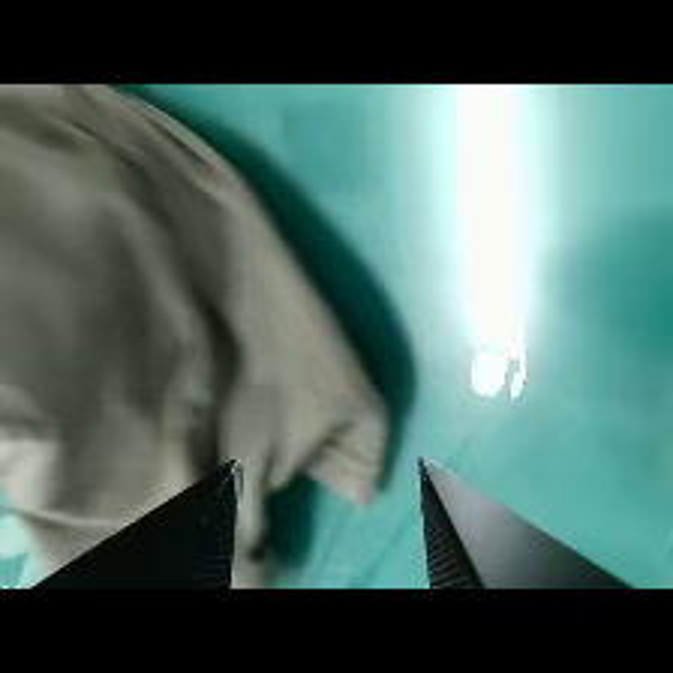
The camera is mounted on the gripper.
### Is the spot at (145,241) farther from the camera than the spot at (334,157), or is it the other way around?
The spot at (145,241)

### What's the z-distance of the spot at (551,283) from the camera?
~0.188 m

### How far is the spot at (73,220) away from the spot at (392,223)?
~0.139 m

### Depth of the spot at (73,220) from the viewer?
~0.279 m

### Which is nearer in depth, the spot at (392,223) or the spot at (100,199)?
The spot at (392,223)

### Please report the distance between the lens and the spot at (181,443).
~0.298 m

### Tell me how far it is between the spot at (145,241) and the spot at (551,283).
~0.154 m

